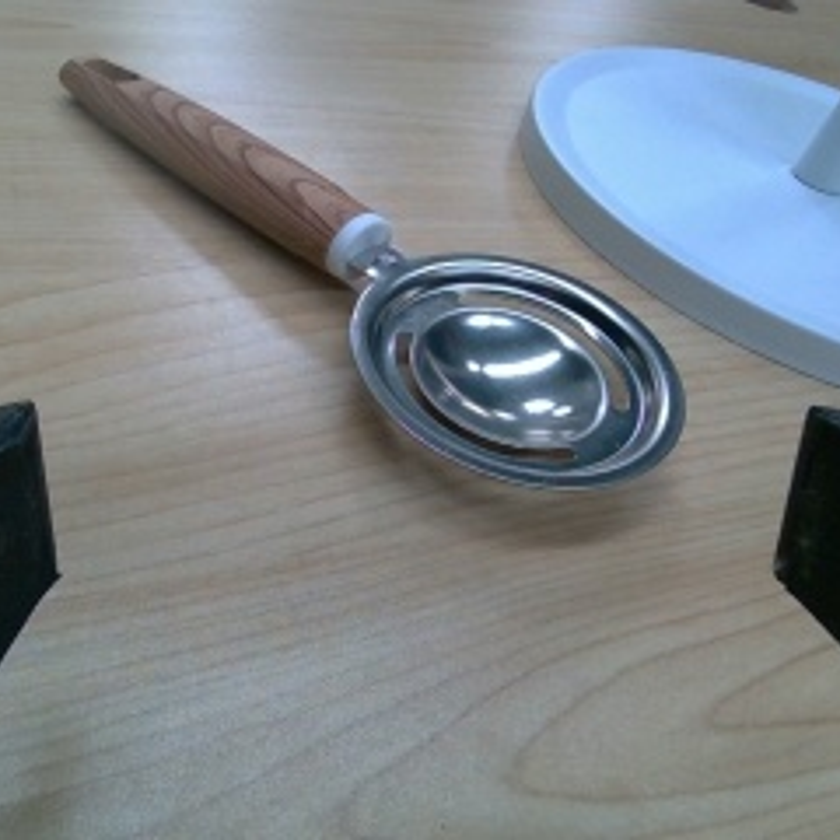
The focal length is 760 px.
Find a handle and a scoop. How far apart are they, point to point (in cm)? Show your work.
Handle: at (267, 187), depth ≈ 18.7 cm
Scoop: at (512, 365), depth ≈ 16.6 cm
Difference in the image plane ≈ 7.2 cm
Depth difference = 18.7 - 16.6 = 2.1 cm
Straight-line distance = √(difference in the image plane² + depth difference²) = √(7.2² + 2.1²) = 7.5 cm
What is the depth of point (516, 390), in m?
0.162
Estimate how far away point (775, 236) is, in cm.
23.3
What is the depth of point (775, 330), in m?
0.200
